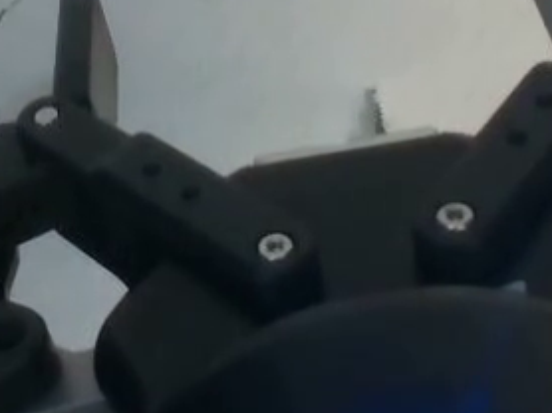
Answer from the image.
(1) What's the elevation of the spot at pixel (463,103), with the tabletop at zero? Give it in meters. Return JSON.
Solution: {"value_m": 0.000}
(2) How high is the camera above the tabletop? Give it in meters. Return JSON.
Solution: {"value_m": 0.399}
